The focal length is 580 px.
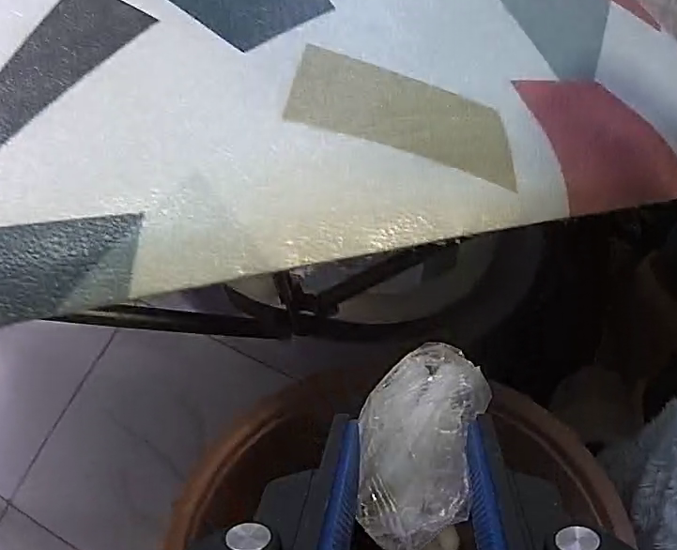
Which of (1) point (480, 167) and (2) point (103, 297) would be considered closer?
(2) point (103, 297)

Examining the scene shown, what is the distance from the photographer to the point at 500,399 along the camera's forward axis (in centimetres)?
31.7

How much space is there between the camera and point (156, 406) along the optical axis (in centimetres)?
62.6

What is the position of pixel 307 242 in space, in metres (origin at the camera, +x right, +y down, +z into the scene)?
(-0.009, -0.010, 0.175)

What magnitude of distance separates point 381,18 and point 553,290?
1.620 feet

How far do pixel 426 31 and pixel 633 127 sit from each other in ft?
0.35

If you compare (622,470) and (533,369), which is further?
(533,369)

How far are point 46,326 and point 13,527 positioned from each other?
25.2 cm

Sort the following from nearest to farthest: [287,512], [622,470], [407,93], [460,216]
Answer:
[287,512], [460,216], [407,93], [622,470]

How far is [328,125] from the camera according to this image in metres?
0.20

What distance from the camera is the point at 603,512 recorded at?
0.29m

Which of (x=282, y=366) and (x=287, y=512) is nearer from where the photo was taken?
(x=287, y=512)

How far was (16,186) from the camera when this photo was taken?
159 millimetres

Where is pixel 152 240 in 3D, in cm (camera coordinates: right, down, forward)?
(-5.4, -1.0, 16.1)

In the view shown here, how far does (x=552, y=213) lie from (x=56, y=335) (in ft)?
2.07

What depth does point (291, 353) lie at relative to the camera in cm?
69.2

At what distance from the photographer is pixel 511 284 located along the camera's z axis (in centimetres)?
57.0

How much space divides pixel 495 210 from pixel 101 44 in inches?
6.53

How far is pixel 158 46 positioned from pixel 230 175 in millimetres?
77

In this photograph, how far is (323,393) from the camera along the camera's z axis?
0.31 m

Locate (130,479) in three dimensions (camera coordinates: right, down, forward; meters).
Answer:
(-0.230, 0.219, 0.573)

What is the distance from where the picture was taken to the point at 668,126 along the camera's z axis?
9.61 inches

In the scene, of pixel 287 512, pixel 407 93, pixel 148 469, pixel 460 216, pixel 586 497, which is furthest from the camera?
pixel 148 469
